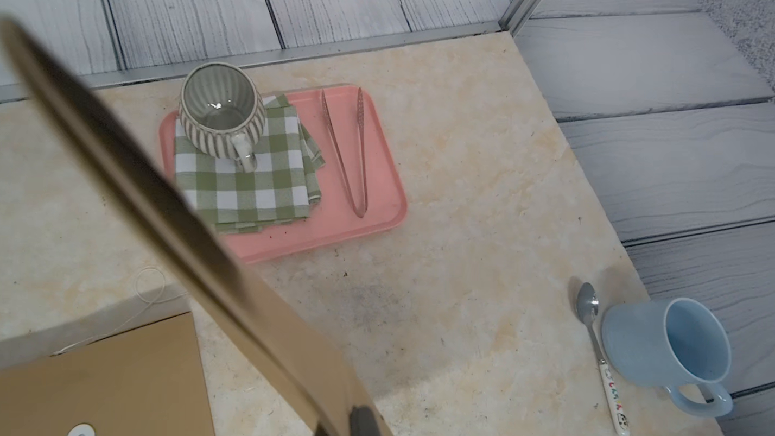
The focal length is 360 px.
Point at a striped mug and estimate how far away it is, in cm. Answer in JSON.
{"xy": [220, 102], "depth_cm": 45.5}
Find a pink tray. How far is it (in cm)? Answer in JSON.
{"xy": [332, 225], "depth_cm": 48.1}
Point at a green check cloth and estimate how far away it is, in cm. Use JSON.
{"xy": [238, 200], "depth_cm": 45.7}
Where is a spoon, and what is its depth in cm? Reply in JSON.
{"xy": [585, 297], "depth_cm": 50.7}
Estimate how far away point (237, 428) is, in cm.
38.8
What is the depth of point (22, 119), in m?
0.459
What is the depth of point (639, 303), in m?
0.531
